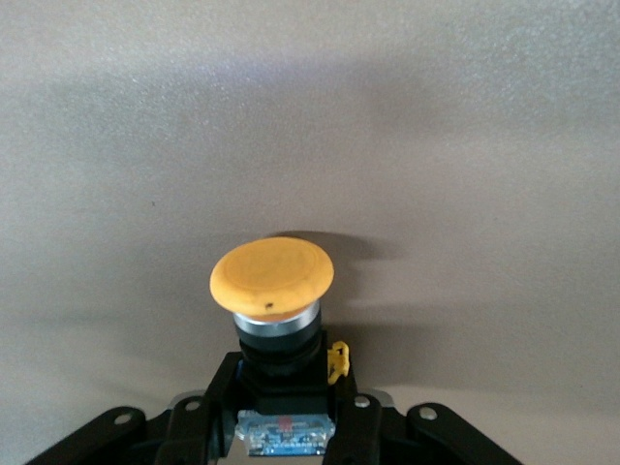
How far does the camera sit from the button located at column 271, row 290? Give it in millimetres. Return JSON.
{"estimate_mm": 118}

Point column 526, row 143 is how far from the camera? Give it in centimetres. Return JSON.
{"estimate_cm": 11.5}

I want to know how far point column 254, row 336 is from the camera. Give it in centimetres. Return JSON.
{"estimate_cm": 12.5}

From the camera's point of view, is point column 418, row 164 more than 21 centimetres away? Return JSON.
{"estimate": false}

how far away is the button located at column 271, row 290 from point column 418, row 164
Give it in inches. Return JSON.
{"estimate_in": 2.5}

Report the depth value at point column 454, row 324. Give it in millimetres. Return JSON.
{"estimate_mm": 144}

